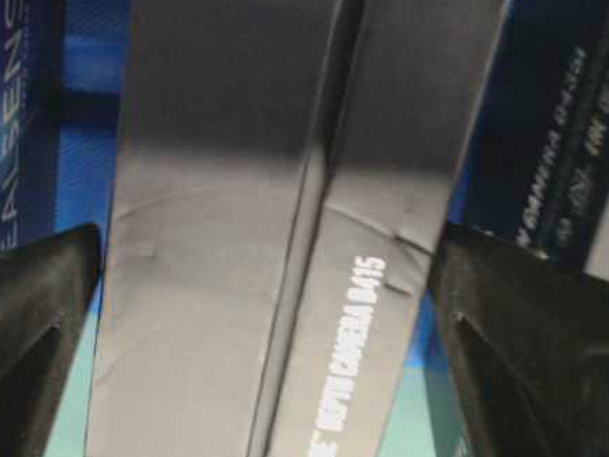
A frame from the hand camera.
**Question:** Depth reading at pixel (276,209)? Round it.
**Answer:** 15 centimetres

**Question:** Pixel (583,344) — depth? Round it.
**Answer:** 10 centimetres

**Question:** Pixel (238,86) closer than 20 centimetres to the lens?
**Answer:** yes

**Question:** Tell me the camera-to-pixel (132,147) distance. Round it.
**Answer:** 14 centimetres

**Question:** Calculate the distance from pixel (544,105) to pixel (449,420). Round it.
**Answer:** 9 centimetres

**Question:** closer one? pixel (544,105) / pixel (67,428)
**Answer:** pixel (544,105)

